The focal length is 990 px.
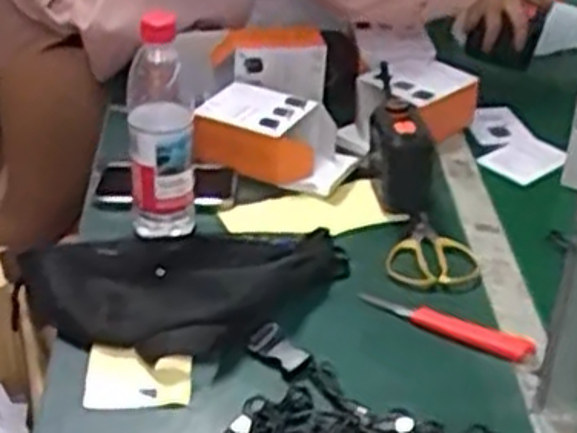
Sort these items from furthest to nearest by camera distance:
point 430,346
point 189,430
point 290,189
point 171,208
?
point 290,189 → point 171,208 → point 430,346 → point 189,430

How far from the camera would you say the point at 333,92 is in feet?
4.05

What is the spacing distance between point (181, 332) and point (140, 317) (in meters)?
0.05

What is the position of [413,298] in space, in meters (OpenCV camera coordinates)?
(0.116, 0.076, 0.927)

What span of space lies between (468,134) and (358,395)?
489mm

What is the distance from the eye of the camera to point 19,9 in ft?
4.12

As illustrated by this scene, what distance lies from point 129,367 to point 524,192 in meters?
0.51

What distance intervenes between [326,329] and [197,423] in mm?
161

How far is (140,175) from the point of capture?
0.94 metres

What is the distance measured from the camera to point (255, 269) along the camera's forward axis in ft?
2.90

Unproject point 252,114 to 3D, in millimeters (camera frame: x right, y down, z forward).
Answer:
(-39, -110, 1068)

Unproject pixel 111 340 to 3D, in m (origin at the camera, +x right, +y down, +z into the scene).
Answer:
(-0.153, 0.107, 0.858)

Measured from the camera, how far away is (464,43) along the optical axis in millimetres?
1282

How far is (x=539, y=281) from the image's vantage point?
3.414ft

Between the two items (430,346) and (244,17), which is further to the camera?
(244,17)

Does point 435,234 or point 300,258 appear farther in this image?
point 435,234

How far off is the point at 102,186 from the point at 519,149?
491 mm

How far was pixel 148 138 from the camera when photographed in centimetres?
92.4

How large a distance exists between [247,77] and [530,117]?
362mm

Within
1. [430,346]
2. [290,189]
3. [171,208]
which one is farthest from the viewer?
[290,189]

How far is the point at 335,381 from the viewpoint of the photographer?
82.4cm

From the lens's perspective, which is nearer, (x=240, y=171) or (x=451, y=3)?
(x=240, y=171)

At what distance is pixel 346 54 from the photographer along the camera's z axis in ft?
4.14
